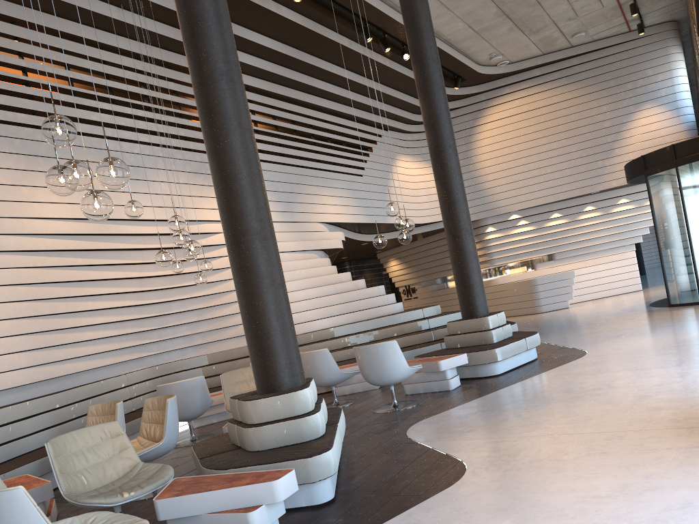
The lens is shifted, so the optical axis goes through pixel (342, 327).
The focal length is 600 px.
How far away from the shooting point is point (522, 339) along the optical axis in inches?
303

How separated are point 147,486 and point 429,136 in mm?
6090

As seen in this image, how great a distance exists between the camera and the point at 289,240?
10654 millimetres

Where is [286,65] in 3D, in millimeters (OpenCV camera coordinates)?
(-993, -4633, 10641)

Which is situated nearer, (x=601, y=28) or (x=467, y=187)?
(x=601, y=28)

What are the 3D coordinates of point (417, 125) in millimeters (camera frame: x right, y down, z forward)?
(1930, -5204, 15506)

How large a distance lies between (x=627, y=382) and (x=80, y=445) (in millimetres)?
4673

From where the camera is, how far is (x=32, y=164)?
6.79m

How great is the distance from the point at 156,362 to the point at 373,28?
283 inches

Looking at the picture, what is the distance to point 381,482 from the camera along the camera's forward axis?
13.5ft

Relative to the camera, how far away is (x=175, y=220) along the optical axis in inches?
226

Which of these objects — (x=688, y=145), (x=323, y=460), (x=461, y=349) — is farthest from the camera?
(x=688, y=145)

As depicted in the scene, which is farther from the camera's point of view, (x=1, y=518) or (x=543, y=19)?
(x=543, y=19)

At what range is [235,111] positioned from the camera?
4.32m

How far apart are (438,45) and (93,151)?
7696mm

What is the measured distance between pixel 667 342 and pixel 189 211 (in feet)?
21.6

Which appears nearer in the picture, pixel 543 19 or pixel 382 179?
pixel 543 19

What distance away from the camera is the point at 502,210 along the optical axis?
1546cm

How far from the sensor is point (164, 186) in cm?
839

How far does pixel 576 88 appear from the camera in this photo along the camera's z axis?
14.6m

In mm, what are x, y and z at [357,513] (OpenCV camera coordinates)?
(89, 1117, 3605)

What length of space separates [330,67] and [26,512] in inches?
414

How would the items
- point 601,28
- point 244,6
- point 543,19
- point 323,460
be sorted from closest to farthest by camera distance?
point 323,460 < point 244,6 < point 543,19 < point 601,28
